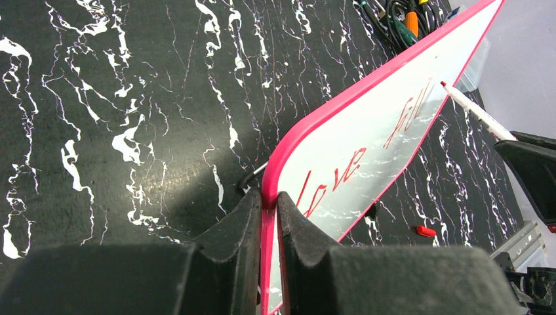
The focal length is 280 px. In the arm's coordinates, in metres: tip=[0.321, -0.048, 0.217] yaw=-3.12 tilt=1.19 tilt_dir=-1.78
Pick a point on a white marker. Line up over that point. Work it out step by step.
White marker: pixel (503, 134)
Where the gripper would land: (182, 215)
Gap right in the picture ≈ 0.236 m
Gap up in the picture ≈ 0.068 m
Picture right, in the arm's axes = (cos(yaw), sin(yaw)) = (cos(-3.12), sin(-3.12)) = (-1.000, -0.022)
Picture up, in the arm's axes = (-sin(yaw), cos(yaw)) = (0.022, -1.000)
Move = gap right · picture right + gap up · picture up = 0.236 · (-1.000, -0.022) + 0.068 · (0.022, -1.000) = (-0.235, -0.073) m
Target = tip + move = (0.321, -0.048) + (-0.235, -0.073) = (0.086, -0.121) m
Length of the move = √((-0.235)² + (-0.073)²) = 0.246 m
Lined up already (within 0.02 m)? 0.246 ≥ 0.02, so no
